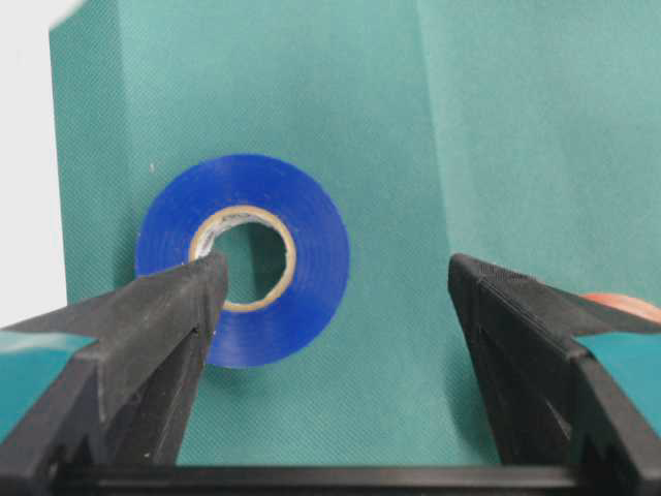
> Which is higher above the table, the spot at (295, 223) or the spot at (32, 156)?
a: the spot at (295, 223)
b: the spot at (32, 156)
b: the spot at (32, 156)
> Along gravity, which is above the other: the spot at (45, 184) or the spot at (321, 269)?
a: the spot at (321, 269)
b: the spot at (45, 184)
b: the spot at (45, 184)
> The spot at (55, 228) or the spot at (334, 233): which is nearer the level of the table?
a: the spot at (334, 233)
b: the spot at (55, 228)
a: the spot at (334, 233)
